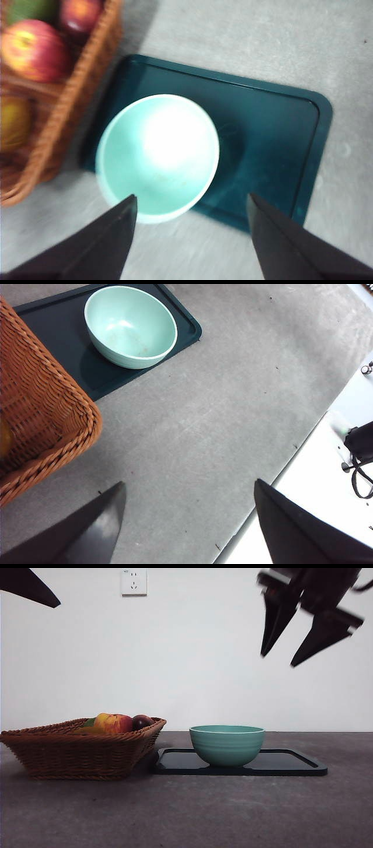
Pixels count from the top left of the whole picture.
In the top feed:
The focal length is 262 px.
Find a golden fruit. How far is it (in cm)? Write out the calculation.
Position in the image: (13, 122)
Edge pixels: (15, 149), (17, 96)
Span in the image = sqrt((17 - 15)**2 + (149 - 96)**2) = 53 px
Physical span ~ 6.5 cm
Distance from the camera = focal length * physical span / span in the image = 262 * 6.5 / 53 = 32.1 cm
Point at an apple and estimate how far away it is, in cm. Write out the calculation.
Position in the image: (31, 51)
Edge pixels: (18, 73), (54, 28)
Span in the image = sqrt((54 - 18)**2 + (73 - 28)**2) = 58 px
Physical span ~ 7.0 cm
Distance from the camera = focal length * physical span / span in the image = 262 * 7.0 / 58 = 31.6 cm
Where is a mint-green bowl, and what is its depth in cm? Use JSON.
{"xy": [158, 156], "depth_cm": 30.7}
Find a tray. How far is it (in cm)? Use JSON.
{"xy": [274, 146], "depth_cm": 28.1}
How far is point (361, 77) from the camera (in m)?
0.28
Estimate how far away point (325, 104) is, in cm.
27.6
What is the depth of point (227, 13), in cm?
33.8
